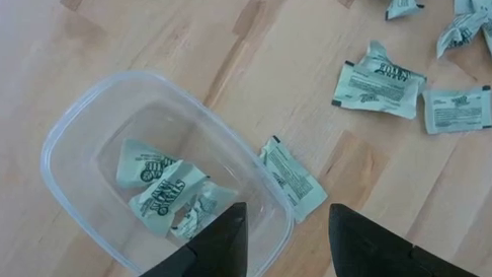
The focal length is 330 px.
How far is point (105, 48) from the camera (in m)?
0.23
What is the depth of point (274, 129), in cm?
24.2
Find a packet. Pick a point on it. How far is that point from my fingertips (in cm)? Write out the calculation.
Where the fingertips would meet: pixel (290, 217), depth: about 11.0 cm
Packet: pixel (458, 110), depth: about 25.8 cm
Ahead = object depth - fingertip depth = 25.8 - 11.0 = 14.8 cm
Right of the fingertips: about 14.7 cm
Down from the fingertips: about -5.9 cm
Distance = sqrt(ahead^2 + right^2 + down^2) = sqrt(14.8^2 + 14.7^2 + (-5.9)^2) = 21.7 cm
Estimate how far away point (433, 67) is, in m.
0.26
